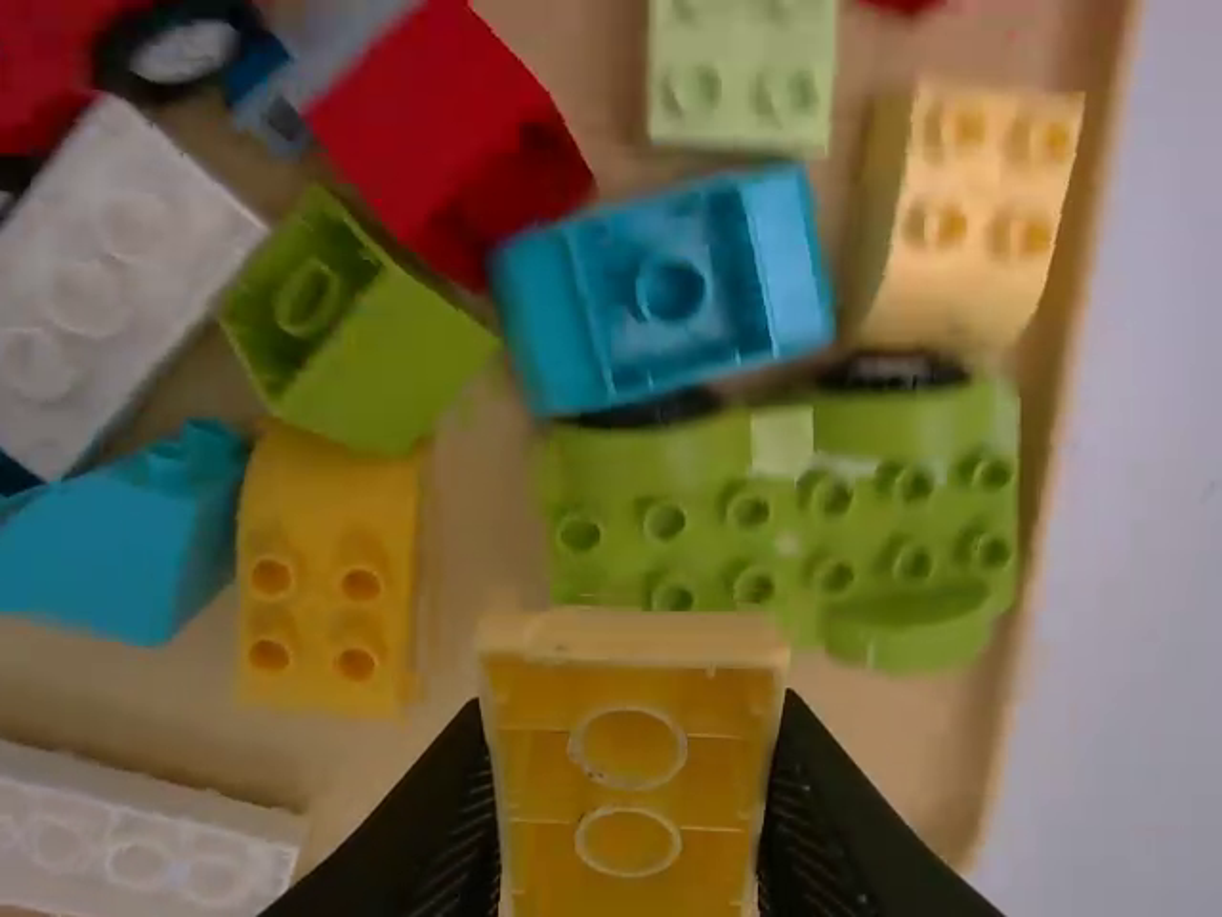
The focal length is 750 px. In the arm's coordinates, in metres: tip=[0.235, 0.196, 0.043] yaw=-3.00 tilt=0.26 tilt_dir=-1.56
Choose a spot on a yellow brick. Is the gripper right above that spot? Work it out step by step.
Yellow brick: pixel (631, 660)
Where the gripper would land: (631, 736)
Error right in the picture ~ -0.001 m
Error up in the picture ~ 0.020 m
Picture right, in the arm's axes = (cos(yaw), sin(yaw)) = (cos(-3.00), sin(-3.00)) = (-0.990, -0.141)
Picture up, in the arm's axes = (-sin(yaw), cos(yaw)) = (0.141, -0.990)
Move = error right * picture right + error up * picture up = -0.001 * (-0.990, -0.141) + 0.020 * (0.141, -0.990) = (0.004, -0.020) m
Target = tip + move = (0.235, 0.196) + (0.004, -0.020) = (0.239, 0.176) m
Length of the move = sqrt(0.004**2 + (-0.020)**2) = 0.02040 m
Lined up (within 0.02 m)? 0.02040 >= 0.02, so no
